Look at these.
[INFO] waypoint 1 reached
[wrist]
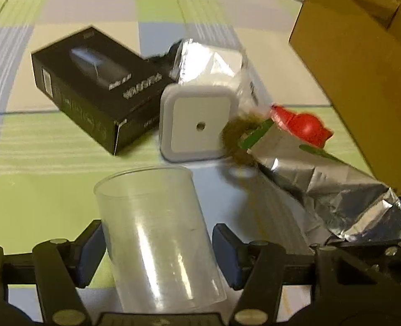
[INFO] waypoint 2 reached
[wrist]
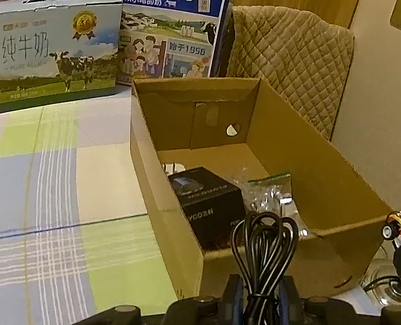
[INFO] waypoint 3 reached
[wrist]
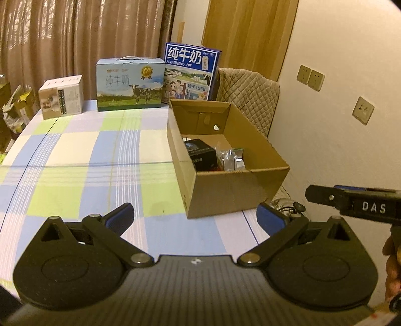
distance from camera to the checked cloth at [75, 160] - 18.1 inches.
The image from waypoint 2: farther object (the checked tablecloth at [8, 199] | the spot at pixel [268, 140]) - The spot at pixel [268, 140].
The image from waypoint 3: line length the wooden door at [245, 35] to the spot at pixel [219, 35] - 5.7 inches.
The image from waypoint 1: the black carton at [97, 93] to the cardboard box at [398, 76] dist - 11.4 inches.
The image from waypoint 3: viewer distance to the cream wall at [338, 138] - 25.8 inches.
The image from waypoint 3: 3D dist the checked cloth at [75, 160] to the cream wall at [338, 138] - 39.6 inches.
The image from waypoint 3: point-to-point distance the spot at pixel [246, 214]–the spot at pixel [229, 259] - 15.2 inches.
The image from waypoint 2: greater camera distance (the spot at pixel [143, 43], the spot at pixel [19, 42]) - The spot at pixel [143, 43].
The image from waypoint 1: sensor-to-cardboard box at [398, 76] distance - 10.2 inches.
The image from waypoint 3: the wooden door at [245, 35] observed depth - 29.9 inches.
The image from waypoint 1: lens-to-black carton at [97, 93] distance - 9.7 inches.
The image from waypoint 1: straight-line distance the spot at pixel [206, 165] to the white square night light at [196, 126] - 1.8 inches.
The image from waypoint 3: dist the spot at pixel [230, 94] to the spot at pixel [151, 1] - 44.1 inches.
